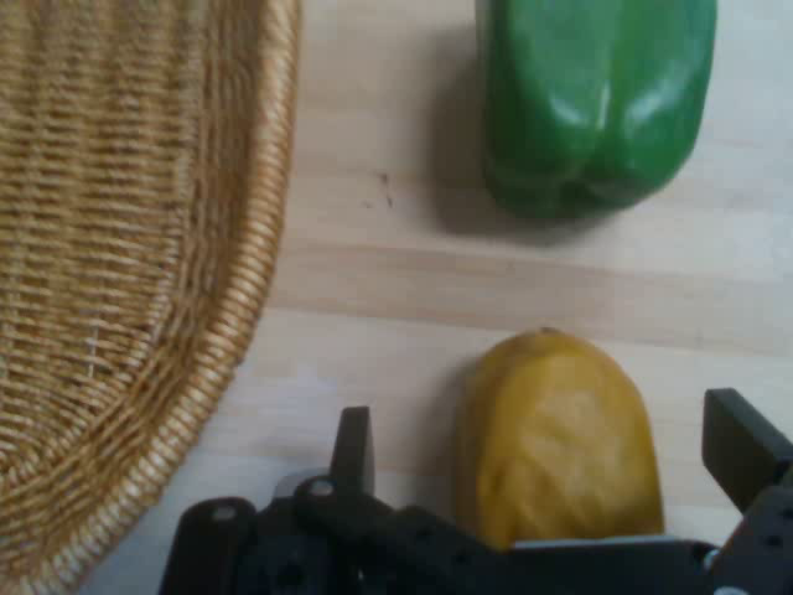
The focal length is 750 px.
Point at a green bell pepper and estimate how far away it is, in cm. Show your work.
Position in the image: (595, 101)
Endpoints: (483, 109), (703, 109)
Apparent size = 703 - 483 = 220 px
Real size ≈ 5.9 cm
Distance = focal length × real size / apparent size = 750 × 5.9 / 220 = 20.1 cm
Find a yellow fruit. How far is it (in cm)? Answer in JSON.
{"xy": [558, 434], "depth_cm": 18.2}
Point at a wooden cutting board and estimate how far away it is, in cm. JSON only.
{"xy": [373, 285], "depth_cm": 24.7}
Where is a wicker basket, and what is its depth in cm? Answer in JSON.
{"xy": [125, 248], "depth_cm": 24.6}
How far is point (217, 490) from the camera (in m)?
0.23
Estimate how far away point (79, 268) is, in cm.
24.5
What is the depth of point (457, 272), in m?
0.25
